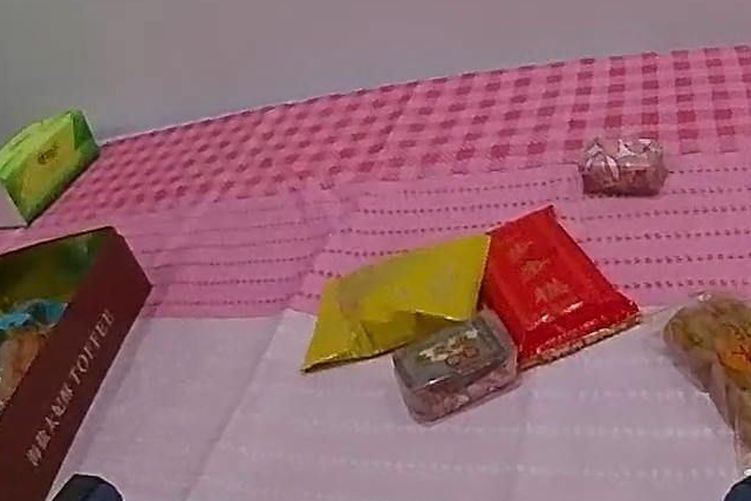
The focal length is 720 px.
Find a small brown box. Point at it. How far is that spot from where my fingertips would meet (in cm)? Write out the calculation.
Where the fingertips would meet: pixel (430, 472), depth ≈ 12.9 cm
Small brown box: pixel (456, 376), depth ≈ 30.8 cm
Forward = object depth - fingertip depth = 30.8 - 12.9 = 17.9 cm
Right of the fingertips ≈ 1.3 cm
Down from the fingertips ≈ 0.7 cm
Distance = √(forward² + right² + down²) = √(17.9² + 1.3² + 0.7²) = 18.0 cm
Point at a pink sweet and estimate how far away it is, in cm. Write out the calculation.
Pixel: (622, 164)
Opposite edges: (579, 167), (666, 167)
Size in the image = 666 - 579 = 87 px
Actual size ≈ 5.1 cm
Distance = focal length × actual size / size in the image = 720 × 5.1 / 87 = 42.2 cm
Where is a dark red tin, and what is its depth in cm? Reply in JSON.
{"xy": [63, 405], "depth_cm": 37.4}
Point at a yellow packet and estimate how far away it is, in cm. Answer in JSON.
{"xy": [397, 299], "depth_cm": 35.9}
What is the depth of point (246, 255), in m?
0.480
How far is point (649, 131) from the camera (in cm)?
45.2
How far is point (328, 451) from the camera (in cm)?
32.1
